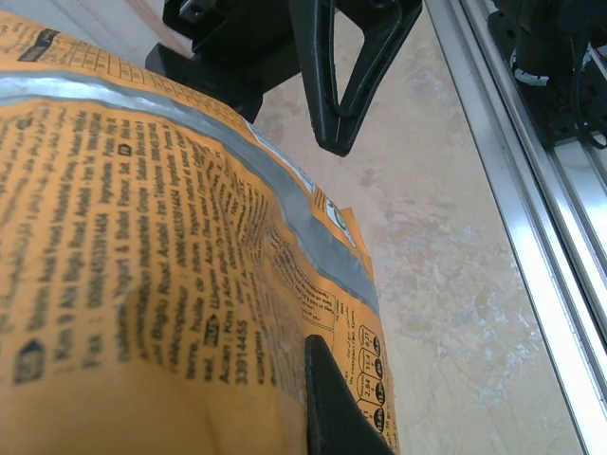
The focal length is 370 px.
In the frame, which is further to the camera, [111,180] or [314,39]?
[314,39]

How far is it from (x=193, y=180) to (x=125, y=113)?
0.019m

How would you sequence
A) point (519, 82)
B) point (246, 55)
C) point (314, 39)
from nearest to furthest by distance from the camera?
point (314, 39) < point (246, 55) < point (519, 82)

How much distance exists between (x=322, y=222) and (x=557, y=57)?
377 millimetres

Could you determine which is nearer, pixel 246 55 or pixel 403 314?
pixel 246 55

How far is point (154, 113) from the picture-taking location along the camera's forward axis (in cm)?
7.8

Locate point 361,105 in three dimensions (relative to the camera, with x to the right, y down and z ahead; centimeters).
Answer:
(2.3, -4.4, 13.6)

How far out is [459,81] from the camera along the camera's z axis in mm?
440

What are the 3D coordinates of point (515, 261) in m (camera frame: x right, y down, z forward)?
(0.201, 0.034, 0.342)

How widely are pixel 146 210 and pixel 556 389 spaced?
353 millimetres

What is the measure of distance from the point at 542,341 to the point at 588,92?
0.246m

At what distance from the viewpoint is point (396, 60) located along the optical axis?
0.493 m

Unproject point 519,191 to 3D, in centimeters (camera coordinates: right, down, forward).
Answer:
(21.8, -3.4, 36.4)

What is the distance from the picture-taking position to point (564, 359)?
0.978 ft

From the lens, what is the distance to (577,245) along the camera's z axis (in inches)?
12.78

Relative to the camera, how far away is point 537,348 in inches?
12.12

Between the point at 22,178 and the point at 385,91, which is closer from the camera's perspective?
the point at 22,178

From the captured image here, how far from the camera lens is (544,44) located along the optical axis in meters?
0.348

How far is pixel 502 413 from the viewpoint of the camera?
30.1 centimetres

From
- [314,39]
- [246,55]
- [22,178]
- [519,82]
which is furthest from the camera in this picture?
[519,82]

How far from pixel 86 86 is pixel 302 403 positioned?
7.3 centimetres

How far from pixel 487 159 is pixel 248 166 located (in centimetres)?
36.5

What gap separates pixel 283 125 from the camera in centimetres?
53.5
